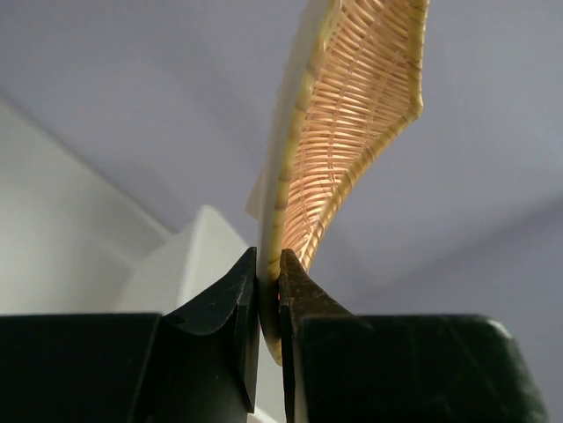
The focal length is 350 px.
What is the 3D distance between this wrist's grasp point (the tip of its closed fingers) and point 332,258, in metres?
0.760

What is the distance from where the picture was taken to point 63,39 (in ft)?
1.475

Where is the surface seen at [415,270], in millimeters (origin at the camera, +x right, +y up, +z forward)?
(388, -160, 1010)

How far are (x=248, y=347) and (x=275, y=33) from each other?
0.512 m

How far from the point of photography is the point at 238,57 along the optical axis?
0.512 m

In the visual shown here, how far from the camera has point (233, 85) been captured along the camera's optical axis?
54.0cm

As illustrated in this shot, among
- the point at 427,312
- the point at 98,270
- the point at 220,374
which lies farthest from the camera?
the point at 427,312

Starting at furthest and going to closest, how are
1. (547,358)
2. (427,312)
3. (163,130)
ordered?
1. (427,312)
2. (547,358)
3. (163,130)

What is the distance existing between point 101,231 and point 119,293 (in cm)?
10.3

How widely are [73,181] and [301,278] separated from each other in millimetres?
535

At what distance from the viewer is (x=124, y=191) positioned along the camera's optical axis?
0.624 meters

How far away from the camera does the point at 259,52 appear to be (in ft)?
1.685

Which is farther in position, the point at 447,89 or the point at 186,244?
the point at 447,89

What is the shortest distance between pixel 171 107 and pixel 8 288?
1.076 feet

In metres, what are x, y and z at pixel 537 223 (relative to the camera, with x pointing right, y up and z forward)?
(0.673, -0.018, 0.905)

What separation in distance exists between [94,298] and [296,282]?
0.444 meters

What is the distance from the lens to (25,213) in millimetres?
423

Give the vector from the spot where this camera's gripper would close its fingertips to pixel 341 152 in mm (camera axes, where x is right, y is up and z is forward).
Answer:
(37, 50, 35)

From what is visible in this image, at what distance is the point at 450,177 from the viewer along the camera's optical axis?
29.70 inches

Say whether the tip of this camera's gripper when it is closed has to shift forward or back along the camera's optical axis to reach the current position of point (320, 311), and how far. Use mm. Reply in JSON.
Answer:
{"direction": "back", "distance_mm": 70}

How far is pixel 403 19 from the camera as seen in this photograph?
0.181 metres

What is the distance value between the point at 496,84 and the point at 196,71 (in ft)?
1.694

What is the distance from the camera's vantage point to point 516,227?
920 millimetres

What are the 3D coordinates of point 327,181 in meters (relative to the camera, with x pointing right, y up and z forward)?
(0.023, 0.018, 0.180)

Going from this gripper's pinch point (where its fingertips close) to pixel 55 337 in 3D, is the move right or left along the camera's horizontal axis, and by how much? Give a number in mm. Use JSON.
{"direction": "left", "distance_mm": 16}

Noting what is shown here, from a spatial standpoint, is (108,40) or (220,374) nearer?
(220,374)

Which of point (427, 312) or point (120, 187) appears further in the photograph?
point (427, 312)
